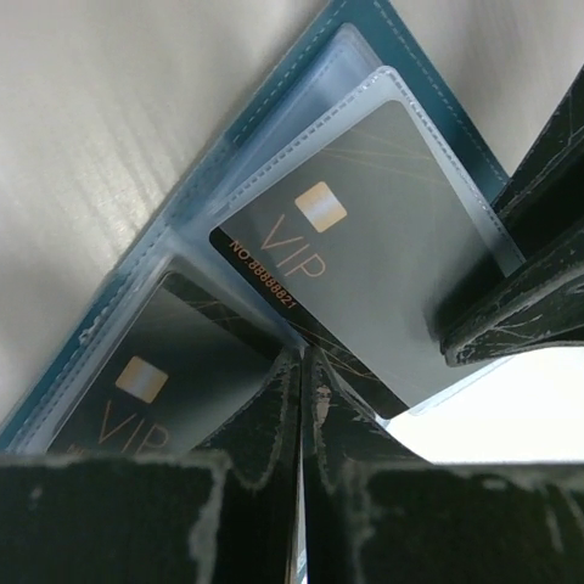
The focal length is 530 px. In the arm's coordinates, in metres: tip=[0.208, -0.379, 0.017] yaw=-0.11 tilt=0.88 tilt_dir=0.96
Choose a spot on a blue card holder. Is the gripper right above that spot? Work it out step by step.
Blue card holder: pixel (355, 39)
Going straight down, the gripper lands at: (288, 353)
Gap right in the picture ≈ 0.018 m
Gap up in the picture ≈ 0.089 m
Picture right, in the arm's axes = (cos(yaw), sin(yaw)) = (cos(-0.11), sin(-0.11)) = (0.994, -0.110)
Picture up, in the arm's axes = (-sin(yaw), cos(yaw)) = (0.110, 0.994)
Move = gap right · picture right + gap up · picture up = 0.018 · (0.994, -0.110) + 0.089 · (0.110, 0.994) = (0.028, 0.086) m
Target = tip + move = (0.208, -0.379) + (0.028, 0.086) = (0.236, -0.293) m
Length of the move = √(0.028² + 0.086²) = 0.090 m
Lined up (within 0.02 m)? 0.090 ≥ 0.02, so no
